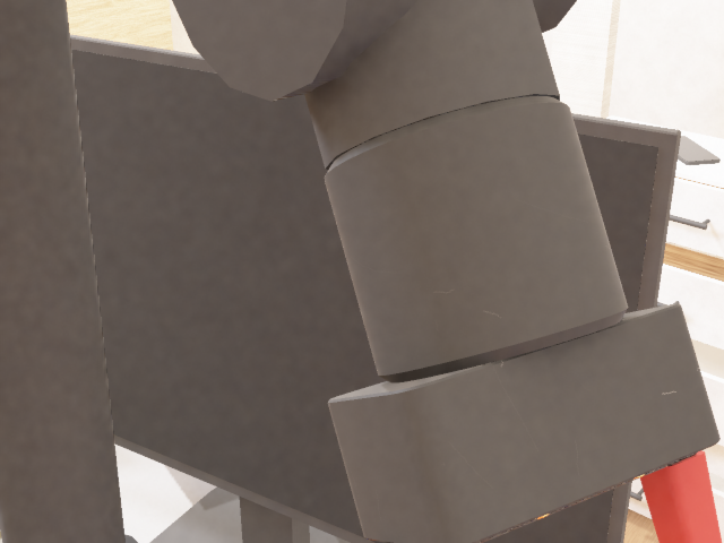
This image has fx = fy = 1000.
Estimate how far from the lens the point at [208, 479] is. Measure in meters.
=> 0.853 m
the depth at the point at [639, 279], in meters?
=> 0.570 m
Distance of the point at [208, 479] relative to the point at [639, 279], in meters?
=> 0.441 m
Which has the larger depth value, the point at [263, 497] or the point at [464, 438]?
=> the point at [263, 497]
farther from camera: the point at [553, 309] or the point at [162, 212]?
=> the point at [162, 212]
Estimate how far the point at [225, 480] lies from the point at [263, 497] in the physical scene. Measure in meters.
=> 0.039 m
